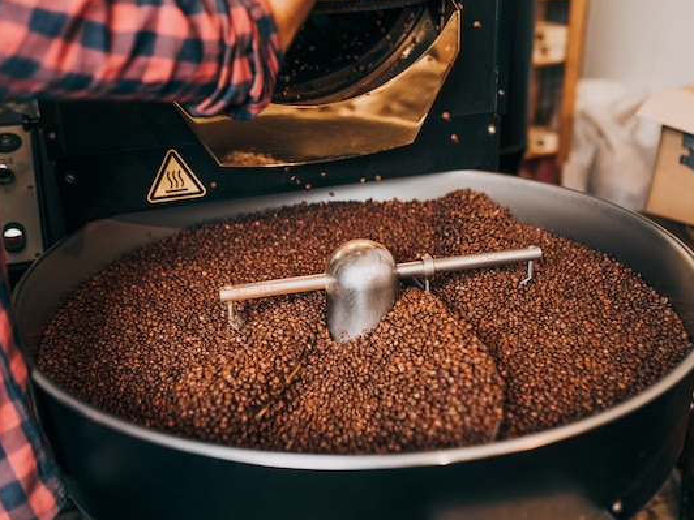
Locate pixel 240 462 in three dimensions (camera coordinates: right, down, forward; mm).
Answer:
(-110, 210, 768)

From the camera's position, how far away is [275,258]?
1257mm

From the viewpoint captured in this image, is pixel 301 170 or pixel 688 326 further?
pixel 301 170

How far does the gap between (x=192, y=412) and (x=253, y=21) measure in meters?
0.47

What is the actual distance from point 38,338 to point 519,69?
53.1 inches

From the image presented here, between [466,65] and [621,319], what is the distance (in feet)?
1.72

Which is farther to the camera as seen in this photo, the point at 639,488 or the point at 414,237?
the point at 414,237

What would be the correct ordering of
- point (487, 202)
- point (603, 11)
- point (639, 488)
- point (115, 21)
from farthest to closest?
1. point (603, 11)
2. point (487, 202)
3. point (639, 488)
4. point (115, 21)

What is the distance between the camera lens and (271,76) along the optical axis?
85 centimetres

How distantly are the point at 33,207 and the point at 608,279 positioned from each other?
39.6 inches

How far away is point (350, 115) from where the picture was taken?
1.24 metres

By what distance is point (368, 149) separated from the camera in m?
1.28

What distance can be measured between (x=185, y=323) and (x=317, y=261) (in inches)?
9.9

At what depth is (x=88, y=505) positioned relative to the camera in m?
0.95

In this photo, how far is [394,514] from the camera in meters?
0.79

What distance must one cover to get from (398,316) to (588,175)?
1.77m

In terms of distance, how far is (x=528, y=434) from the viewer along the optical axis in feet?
2.68

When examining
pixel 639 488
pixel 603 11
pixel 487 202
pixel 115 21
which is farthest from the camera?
pixel 603 11

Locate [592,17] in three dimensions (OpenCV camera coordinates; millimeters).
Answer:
(933, -921, 2785)

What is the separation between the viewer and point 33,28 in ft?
2.19

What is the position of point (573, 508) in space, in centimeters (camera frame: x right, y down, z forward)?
(26, 29, 85)

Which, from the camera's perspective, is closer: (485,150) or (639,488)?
(639,488)

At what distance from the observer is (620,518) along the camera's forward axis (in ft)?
2.98
